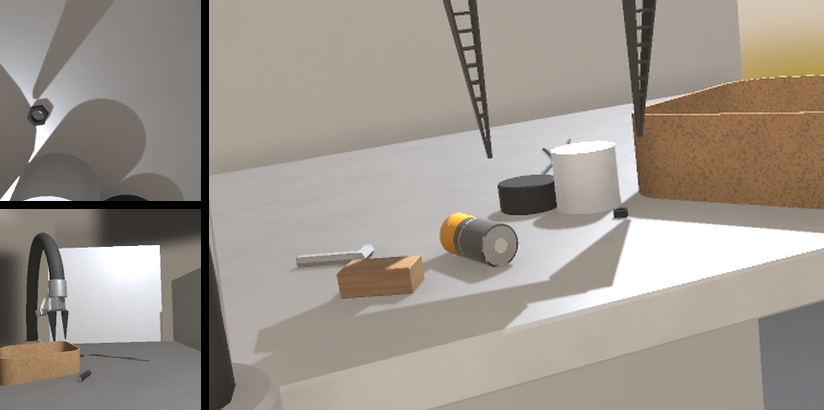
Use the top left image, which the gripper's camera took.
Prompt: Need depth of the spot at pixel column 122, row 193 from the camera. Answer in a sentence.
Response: The camera sees the spot at pixel column 122, row 193 at a depth of 17.3 cm.

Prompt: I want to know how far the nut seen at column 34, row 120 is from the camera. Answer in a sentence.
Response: The estimated depth of the nut seen at column 34, row 120 from the camera is 15.7 cm.

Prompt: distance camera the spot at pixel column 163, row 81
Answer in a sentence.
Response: The camera sees the spot at pixel column 163, row 81 at a depth of 15.8 cm.

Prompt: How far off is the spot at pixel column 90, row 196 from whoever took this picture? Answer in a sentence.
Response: Measured from the camera, the spot at pixel column 90, row 196 is 13.9 cm away.

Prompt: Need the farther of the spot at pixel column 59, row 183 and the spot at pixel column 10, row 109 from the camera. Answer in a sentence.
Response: Depth comparison of the spot at pixel column 59, row 183 and the spot at pixel column 10, row 109: the farther is the spot at pixel column 10, row 109.

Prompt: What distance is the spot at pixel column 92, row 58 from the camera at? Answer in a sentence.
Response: The spot at pixel column 92, row 58 is at a depth of 15.3 cm.

